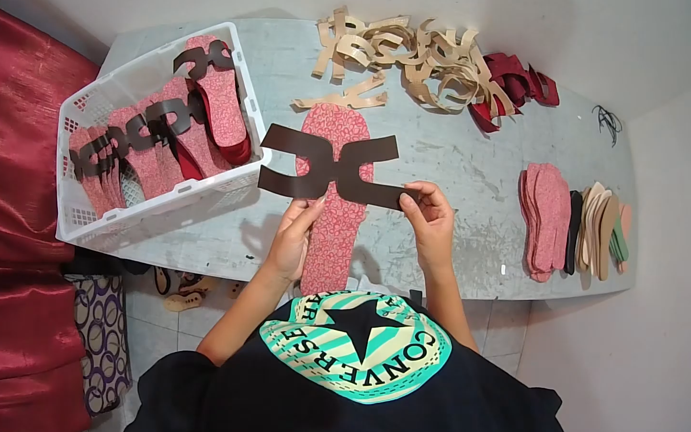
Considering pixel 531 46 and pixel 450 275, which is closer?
pixel 450 275

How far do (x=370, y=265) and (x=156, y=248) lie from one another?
1.541 feet

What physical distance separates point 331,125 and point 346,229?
124 millimetres

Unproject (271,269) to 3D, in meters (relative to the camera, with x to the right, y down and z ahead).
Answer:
(-0.084, 0.061, 0.326)

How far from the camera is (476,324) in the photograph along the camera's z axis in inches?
54.22

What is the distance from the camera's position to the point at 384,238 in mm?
622

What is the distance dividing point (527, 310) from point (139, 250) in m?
1.82

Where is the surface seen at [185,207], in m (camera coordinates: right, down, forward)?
(-0.344, -0.018, 0.571)

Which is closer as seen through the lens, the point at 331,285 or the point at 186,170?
the point at 331,285

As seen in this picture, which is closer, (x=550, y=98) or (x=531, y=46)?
(x=531, y=46)

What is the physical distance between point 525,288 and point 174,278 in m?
1.38

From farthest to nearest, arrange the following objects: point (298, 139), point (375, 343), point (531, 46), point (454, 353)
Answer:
point (531, 46)
point (454, 353)
point (298, 139)
point (375, 343)

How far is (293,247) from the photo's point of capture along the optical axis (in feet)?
1.04

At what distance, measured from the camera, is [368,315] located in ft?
0.95

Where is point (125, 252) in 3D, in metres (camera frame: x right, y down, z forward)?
(-0.508, 0.090, 0.541)

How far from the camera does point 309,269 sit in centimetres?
36.0

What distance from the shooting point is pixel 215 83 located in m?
0.46

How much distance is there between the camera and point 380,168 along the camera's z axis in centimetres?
63.8

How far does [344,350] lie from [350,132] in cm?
21.9

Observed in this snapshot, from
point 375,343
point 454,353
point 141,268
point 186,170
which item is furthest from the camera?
point 141,268

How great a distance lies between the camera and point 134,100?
20.55 inches

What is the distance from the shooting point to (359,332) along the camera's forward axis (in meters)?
0.27

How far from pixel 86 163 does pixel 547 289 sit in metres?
1.15
